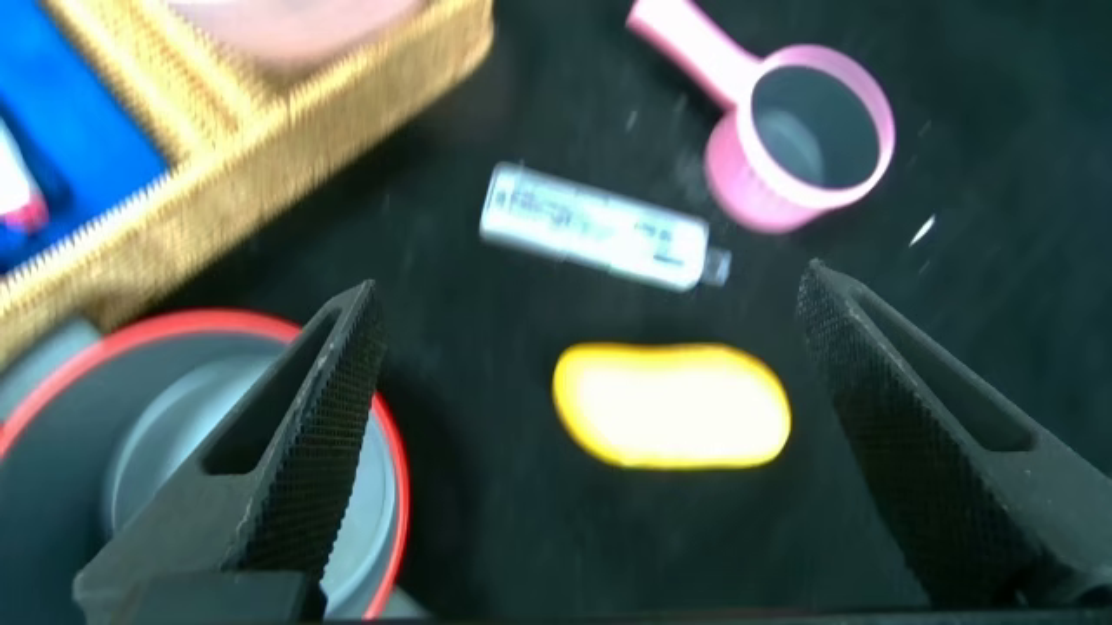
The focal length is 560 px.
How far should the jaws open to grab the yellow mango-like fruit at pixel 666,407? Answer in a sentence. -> For the yellow mango-like fruit at pixel 666,407, the width is 5.9 cm.
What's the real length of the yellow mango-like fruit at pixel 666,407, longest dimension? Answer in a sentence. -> The estimated length of the yellow mango-like fruit at pixel 666,407 is 11.4 cm.
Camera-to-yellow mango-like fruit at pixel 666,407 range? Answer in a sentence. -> From the lens, the yellow mango-like fruit at pixel 666,407 is about 26.1 cm away.
